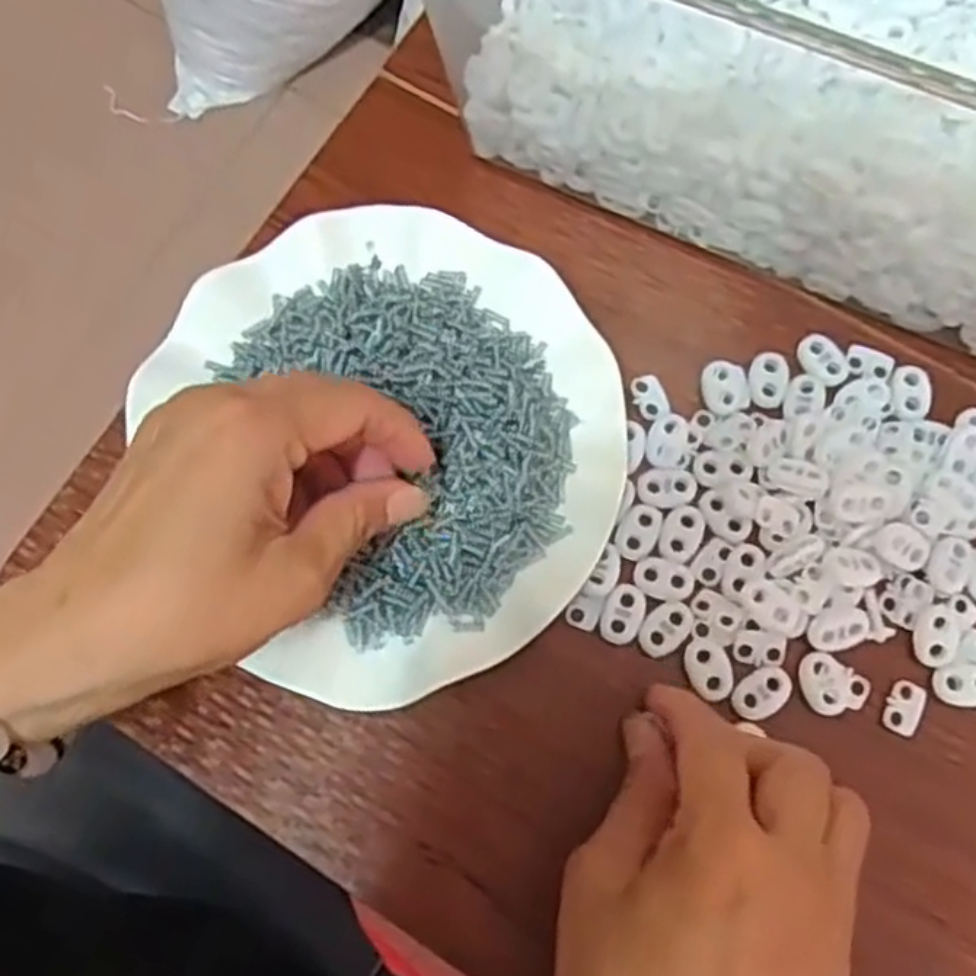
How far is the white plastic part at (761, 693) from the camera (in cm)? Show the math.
Edge pixels: (735, 713), (788, 674)
Physical size ≈ 2.4 cm
Size in pixels = √((788 − 735)² + (713 − 674)²) = 66 px
Focal length ≈ 940 px
Distance from the camera = focal length × physical size ÷ size in pixels = 940 × 2.4 ÷ 66 = 34.2 cm
